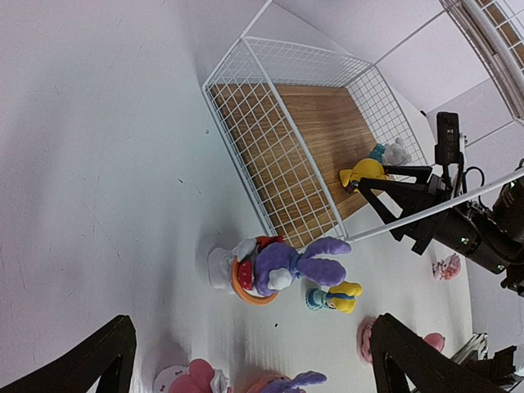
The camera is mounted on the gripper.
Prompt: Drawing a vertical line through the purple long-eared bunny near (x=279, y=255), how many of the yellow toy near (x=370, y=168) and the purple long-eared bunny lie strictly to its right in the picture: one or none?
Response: one

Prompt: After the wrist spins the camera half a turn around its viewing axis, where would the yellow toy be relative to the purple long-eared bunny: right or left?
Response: left

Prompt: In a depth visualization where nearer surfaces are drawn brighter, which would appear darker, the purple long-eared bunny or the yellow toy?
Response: the yellow toy

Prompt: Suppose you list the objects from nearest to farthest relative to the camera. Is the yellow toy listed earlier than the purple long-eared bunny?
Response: no

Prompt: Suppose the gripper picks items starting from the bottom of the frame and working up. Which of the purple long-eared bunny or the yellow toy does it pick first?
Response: the purple long-eared bunny

